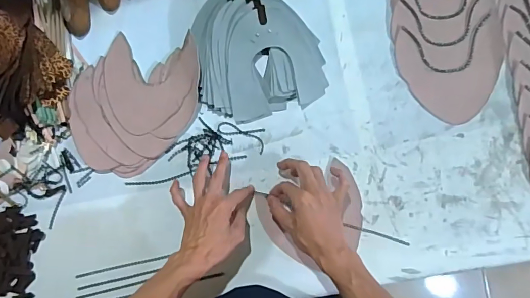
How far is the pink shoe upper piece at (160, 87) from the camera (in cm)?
65.5
